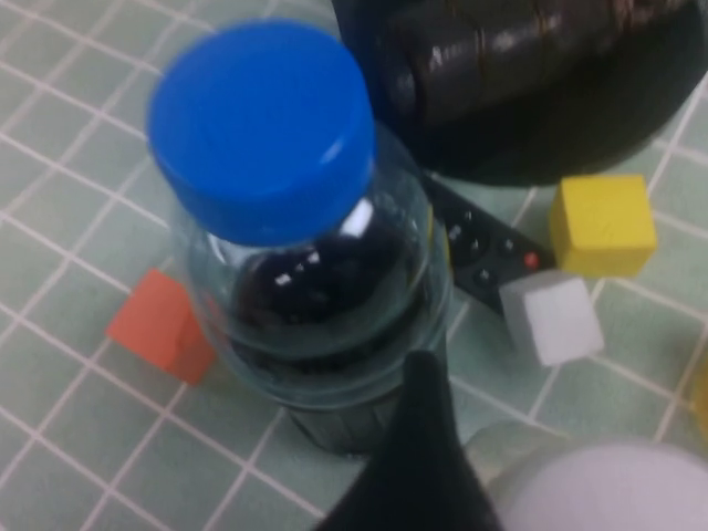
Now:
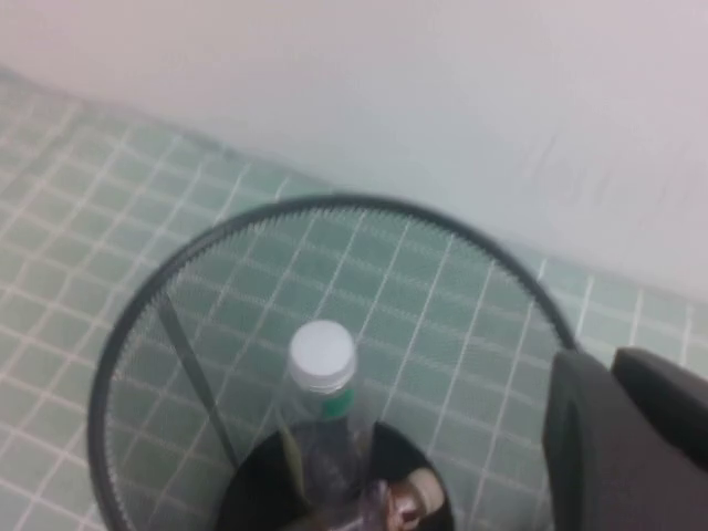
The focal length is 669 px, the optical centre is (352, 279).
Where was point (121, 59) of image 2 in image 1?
out of view
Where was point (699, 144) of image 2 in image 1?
out of view
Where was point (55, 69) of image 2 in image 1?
out of view
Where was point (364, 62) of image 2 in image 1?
out of view
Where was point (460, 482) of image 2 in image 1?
out of view
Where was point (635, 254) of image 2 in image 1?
out of view
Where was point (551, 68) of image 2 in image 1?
out of view
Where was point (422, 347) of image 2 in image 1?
out of view
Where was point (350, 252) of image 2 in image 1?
out of view
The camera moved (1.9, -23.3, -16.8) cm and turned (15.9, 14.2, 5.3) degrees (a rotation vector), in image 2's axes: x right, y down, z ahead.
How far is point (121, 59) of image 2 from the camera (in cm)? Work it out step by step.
Match in image 1: out of view, so can't triangulate
Depth ≈ 74.5 cm
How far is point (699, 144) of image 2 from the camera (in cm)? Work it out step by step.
Match in image 1: out of view, so can't triangulate
Depth ≈ 53.0 cm
